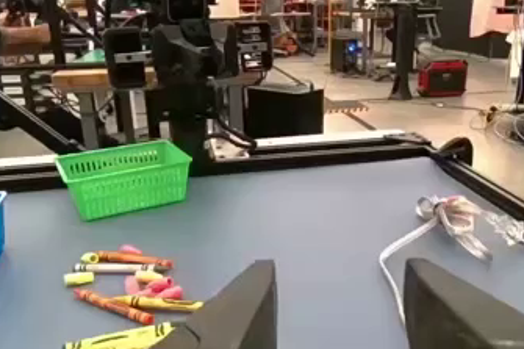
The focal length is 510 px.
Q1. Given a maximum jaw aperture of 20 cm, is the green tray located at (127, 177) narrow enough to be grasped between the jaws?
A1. yes

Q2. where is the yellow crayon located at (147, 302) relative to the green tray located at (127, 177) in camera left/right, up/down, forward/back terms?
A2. right: 7.4 cm; down: 11.3 cm; back: 17.6 cm

